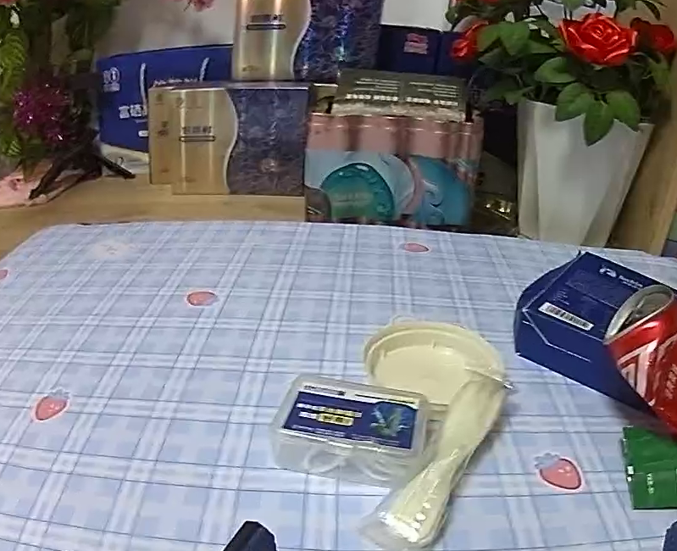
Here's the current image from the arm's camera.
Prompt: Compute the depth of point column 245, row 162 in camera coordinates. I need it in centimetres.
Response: 76.2

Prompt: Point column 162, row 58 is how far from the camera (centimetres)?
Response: 81.7

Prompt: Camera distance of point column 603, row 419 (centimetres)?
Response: 29.7

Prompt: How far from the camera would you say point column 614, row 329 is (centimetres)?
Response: 29.3

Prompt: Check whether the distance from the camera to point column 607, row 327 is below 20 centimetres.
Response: No.

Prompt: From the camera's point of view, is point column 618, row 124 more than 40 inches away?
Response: No.

